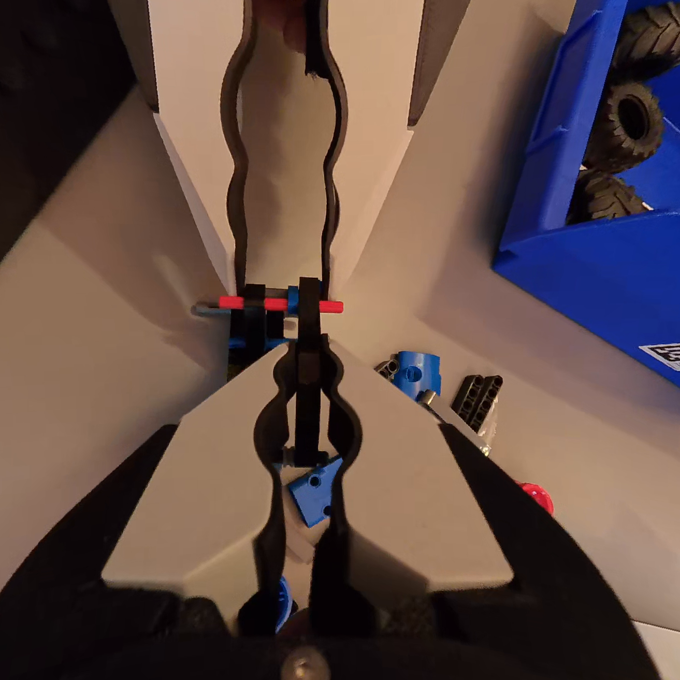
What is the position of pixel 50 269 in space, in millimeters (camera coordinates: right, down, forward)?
(-121, -28, 168)

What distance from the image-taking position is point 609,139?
0.287 m

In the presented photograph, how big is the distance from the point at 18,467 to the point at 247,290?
116mm

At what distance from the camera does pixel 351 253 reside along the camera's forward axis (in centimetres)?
15.3

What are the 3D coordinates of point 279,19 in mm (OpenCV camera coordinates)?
(-22, -109, 156)

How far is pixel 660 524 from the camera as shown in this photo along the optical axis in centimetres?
29.7

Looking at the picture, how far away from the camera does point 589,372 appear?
0.289m

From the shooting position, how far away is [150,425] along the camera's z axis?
174mm

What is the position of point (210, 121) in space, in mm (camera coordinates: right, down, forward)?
(-39, -62, 127)

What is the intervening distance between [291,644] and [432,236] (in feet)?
0.761

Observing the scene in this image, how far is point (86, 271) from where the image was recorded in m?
0.174

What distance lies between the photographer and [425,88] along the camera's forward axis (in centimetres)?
12.8

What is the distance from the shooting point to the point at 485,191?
27.3 centimetres

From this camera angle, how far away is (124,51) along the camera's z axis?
18.4 cm
